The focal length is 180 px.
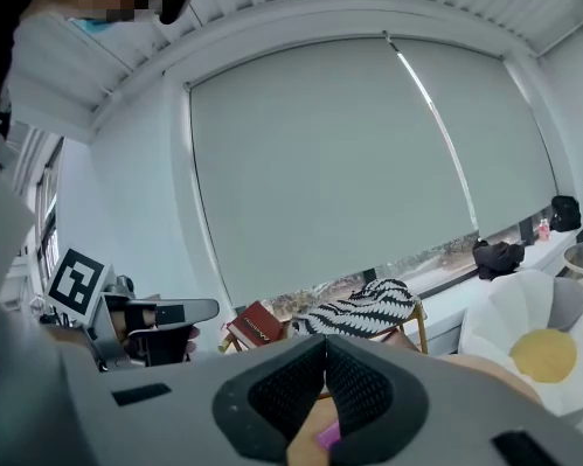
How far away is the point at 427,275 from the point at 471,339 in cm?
67.9

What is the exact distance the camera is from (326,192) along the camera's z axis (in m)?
1.01

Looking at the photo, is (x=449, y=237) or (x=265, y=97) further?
(x=265, y=97)

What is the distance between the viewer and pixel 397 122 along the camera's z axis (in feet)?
3.07

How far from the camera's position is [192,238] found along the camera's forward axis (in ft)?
3.34

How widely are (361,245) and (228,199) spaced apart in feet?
2.88

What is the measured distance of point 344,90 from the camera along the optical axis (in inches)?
39.76

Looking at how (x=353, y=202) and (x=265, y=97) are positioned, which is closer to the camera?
(x=353, y=202)

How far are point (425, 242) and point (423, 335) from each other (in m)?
0.64

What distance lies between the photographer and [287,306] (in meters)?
1.24

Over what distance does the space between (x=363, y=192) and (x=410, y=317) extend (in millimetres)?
734

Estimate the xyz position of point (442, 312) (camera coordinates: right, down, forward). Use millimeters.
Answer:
(854, 452, 719)

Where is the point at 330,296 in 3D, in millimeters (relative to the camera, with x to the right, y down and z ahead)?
(266, 449, 1177)

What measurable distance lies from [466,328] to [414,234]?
609 mm

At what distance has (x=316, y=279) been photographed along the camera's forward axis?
39.71 inches

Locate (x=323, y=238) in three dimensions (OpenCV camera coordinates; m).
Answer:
(0.181, 0.033, 1.007)

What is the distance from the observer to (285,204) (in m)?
1.06

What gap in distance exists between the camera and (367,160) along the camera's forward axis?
0.97 meters

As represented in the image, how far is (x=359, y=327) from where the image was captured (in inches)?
17.89

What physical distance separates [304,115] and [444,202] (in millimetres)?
1071

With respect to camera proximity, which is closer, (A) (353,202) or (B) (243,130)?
(A) (353,202)
